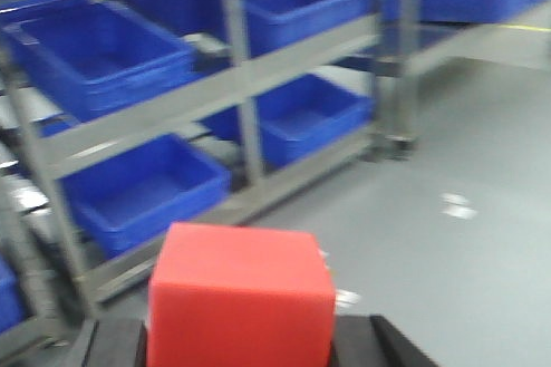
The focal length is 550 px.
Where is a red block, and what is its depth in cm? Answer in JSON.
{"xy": [241, 297], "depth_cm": 9.9}
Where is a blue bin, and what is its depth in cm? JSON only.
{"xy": [125, 199], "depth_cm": 178.9}
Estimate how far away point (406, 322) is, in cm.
142.8
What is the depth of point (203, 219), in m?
1.74
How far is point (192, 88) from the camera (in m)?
1.52
